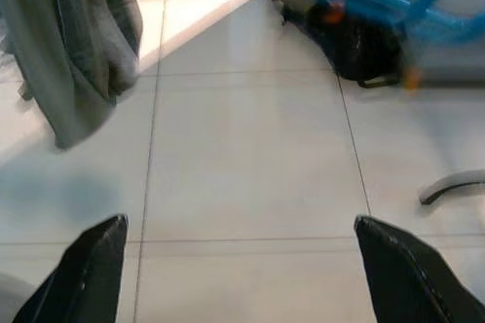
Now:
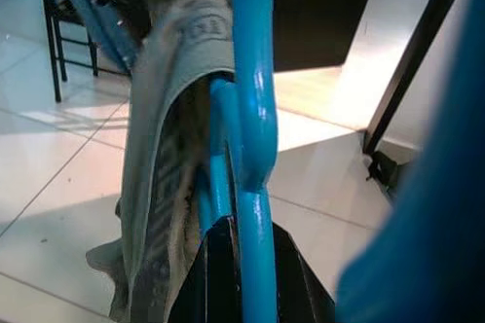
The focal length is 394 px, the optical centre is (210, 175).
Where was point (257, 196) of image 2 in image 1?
moved
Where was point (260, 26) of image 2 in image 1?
moved
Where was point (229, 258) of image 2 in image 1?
on the gripper
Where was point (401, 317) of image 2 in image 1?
on the gripper
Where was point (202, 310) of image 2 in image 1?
on the gripper
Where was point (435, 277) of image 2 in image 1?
on the gripper
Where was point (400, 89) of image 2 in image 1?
out of view
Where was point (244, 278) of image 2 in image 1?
on the gripper
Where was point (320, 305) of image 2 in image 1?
on the gripper
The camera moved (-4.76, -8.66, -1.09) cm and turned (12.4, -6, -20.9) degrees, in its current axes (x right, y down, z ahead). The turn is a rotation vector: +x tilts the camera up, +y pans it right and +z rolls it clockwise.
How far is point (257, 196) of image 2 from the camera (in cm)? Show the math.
Match in image 1: it moved, so can't triangulate
Depth by eye ≈ 7.1 cm
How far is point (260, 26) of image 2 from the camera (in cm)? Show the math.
Match in image 1: it moved, so can't triangulate
Depth by eye ≈ 6.5 cm
